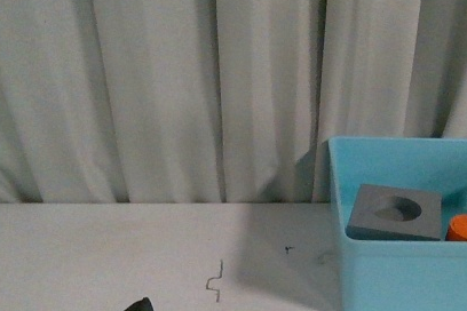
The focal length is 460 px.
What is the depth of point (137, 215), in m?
0.617
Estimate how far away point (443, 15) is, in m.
0.523
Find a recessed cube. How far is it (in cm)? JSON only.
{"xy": [387, 213], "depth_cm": 48.5}
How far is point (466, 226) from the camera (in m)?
0.474
